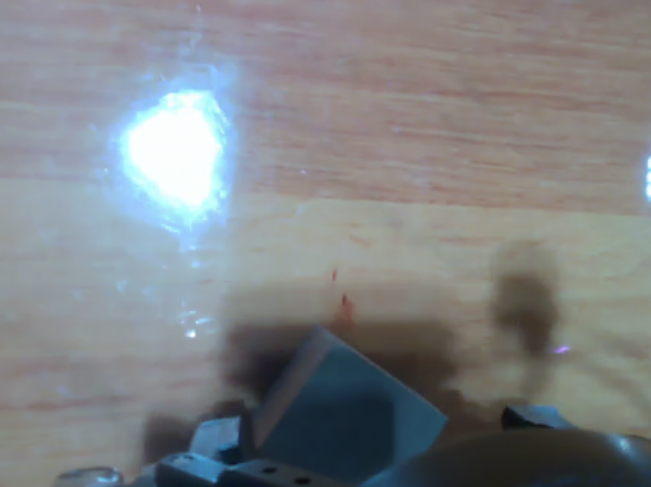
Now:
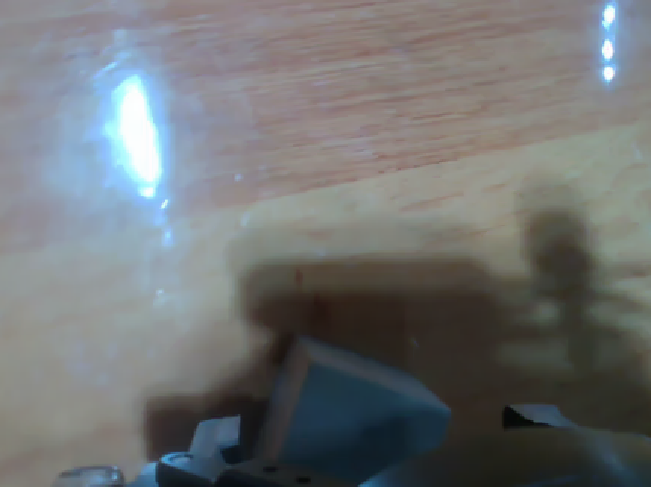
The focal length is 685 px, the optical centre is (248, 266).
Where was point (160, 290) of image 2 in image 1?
[206, 254]
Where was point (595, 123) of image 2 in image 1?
[633, 208]
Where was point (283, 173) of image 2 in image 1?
[343, 179]
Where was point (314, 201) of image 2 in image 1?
[365, 211]
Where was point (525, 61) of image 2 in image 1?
[584, 137]
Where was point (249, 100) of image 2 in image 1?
[330, 107]
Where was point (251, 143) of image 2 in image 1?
[322, 145]
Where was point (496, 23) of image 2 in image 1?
[566, 97]
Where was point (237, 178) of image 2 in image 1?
[301, 172]
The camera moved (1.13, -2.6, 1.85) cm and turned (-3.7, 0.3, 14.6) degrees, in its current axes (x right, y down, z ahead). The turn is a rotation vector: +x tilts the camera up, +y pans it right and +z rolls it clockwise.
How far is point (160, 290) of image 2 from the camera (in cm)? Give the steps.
Same point in image 1: (206, 254)
Lens distortion: small
Without the rotation = (206, 254) rotated by (3.7, -0.3, -14.6) degrees = (195, 222)
Parallax in y = 222 - 290 = -68 px
Pixels from centre = 222 - 266 = -44 px
Depth = (focal length * move down - pixels from centre * move ahead) / parallax = (685 * (-2.6) - (-44) * 1.85) / (-68) = (-1781 - (-81.4)) / (-68) = -1699.6 / (-68) = 25.0 cm
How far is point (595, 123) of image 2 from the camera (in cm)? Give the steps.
Same point in image 1: (633, 208)
Lens distortion: small
Without the rotation = (633, 208) rotated by (3.7, -0.3, -14.6) degrees = (600, 68)
Parallax in y = 68 - 123 = -55 px
Pixels from centre = 68 - 266 = -198 px
Depth = (focal length * move down - pixels from centre * move ahead) / parallax = (685 * (-2.6) - (-198) * 1.85) / (-55) = (-1781 - (-366.3)) / (-55) = -1414.7 / (-55) = 25.7 cm
